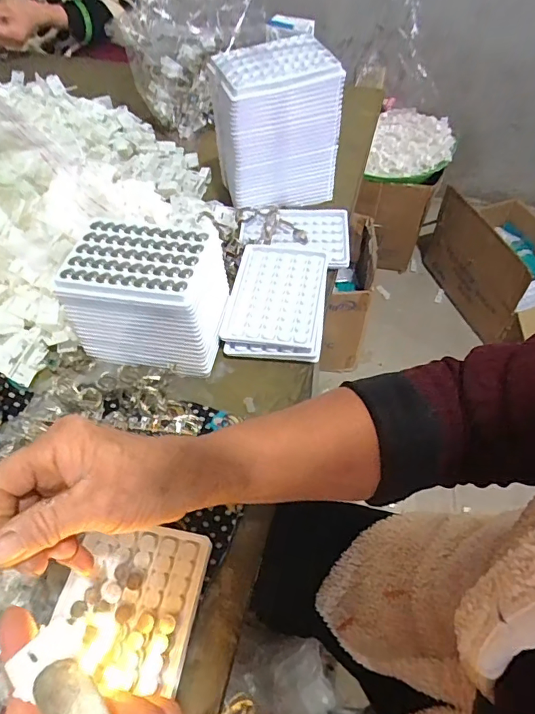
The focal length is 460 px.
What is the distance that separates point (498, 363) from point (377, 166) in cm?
113.0

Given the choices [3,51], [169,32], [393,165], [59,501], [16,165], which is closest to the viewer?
[59,501]

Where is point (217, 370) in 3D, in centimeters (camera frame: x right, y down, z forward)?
(-5.0, 1.3, 45.9)

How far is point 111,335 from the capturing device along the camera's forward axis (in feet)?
1.434

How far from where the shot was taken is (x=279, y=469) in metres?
0.287

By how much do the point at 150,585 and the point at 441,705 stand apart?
22.9cm

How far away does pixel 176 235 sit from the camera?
42.6cm

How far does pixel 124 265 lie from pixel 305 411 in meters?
0.215

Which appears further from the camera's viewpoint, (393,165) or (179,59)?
(393,165)

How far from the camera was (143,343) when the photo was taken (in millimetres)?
437

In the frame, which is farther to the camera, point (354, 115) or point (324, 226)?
point (354, 115)

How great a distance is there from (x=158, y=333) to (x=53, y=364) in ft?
0.402

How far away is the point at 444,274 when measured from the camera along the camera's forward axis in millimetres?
1371

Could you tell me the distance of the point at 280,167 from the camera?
552 mm

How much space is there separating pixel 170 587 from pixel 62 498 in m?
0.130

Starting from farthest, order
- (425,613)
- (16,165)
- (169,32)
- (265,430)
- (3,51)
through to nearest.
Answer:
1. (3,51)
2. (169,32)
3. (16,165)
4. (425,613)
5. (265,430)

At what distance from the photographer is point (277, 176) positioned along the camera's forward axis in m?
0.560

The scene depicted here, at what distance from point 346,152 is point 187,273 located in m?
0.482

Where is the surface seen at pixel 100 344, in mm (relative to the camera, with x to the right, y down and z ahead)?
(-163, -12, 452)

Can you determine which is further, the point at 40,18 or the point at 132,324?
the point at 40,18

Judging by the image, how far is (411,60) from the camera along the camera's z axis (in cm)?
129.7

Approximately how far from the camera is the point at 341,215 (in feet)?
1.876

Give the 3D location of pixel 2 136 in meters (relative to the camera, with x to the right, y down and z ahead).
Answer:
(-0.299, -0.248, 0.522)
